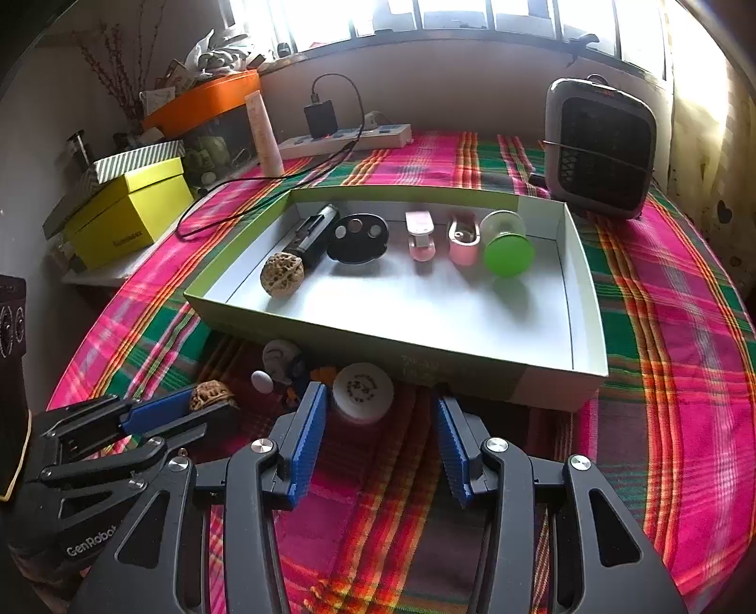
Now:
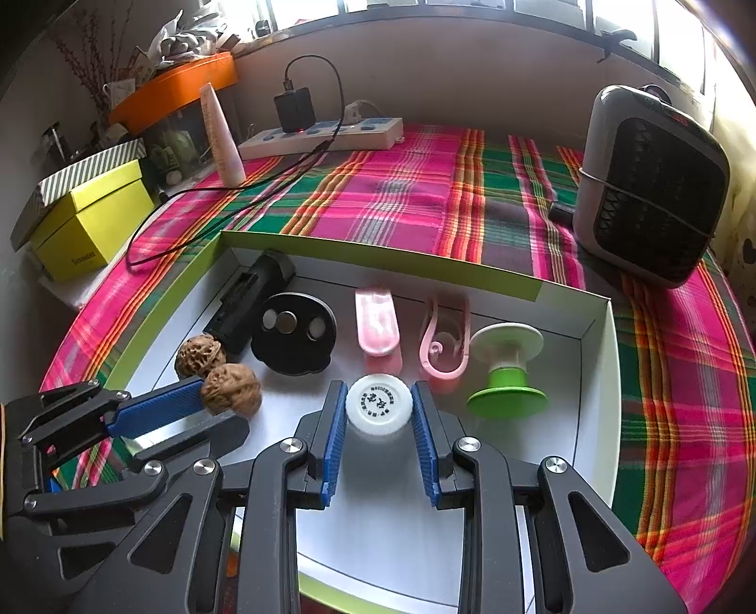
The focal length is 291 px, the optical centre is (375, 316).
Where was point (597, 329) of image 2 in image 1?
[562, 225]
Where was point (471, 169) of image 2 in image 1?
[468, 157]
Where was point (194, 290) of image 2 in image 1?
[266, 231]
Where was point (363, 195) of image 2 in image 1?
[389, 175]
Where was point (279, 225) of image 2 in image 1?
hidden
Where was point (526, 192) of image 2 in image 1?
[511, 169]
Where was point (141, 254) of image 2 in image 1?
[194, 228]
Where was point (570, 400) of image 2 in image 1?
[555, 269]
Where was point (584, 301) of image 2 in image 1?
[549, 207]
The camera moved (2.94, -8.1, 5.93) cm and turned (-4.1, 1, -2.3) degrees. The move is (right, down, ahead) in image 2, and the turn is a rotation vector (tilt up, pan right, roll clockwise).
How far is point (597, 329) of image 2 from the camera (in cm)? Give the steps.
Match in image 1: (562, 225)
Lens distortion: too large to triangulate
Depth by eye ~ 11.0 cm
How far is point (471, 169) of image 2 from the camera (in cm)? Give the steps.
Match in image 1: (468, 157)
Lens distortion: too large to triangulate
Depth by eye ~ 26.4 cm
